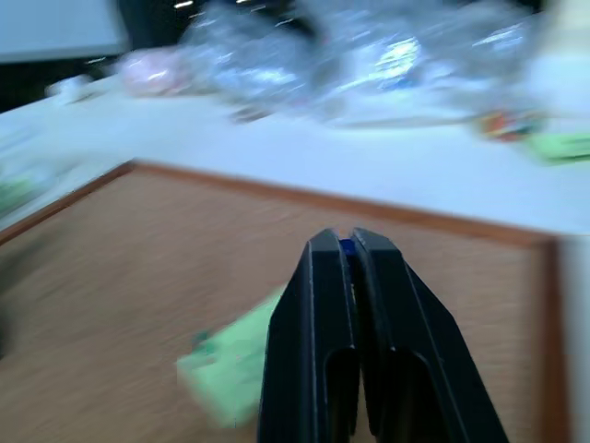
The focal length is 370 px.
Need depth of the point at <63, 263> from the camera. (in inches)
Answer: 10.1in
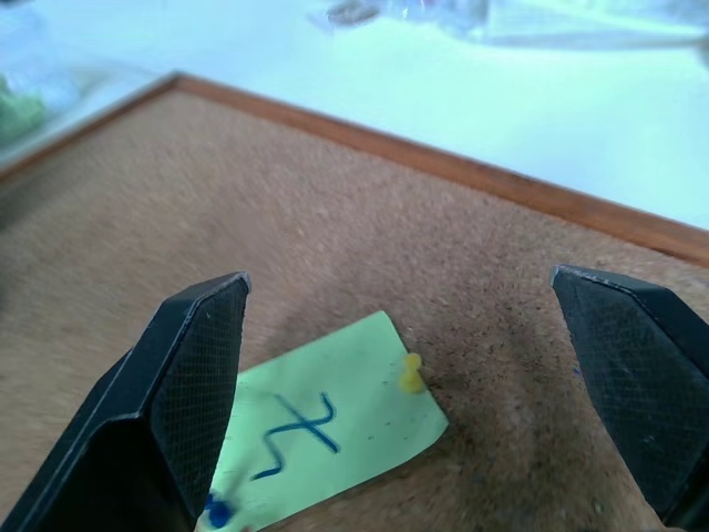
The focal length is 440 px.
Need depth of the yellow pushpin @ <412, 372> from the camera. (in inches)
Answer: 5.7in
